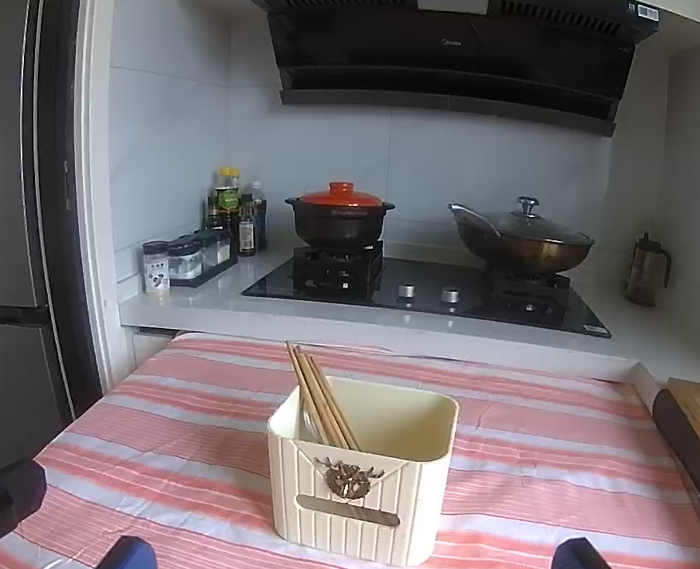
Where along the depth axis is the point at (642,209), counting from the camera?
123.0 centimeters.

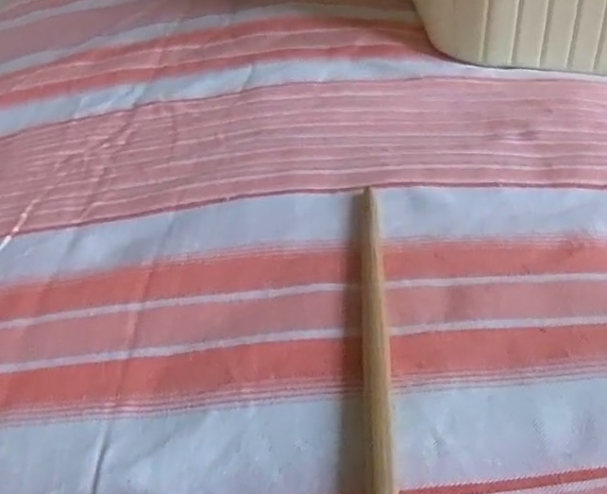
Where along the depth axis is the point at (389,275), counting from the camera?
16.5 centimeters.

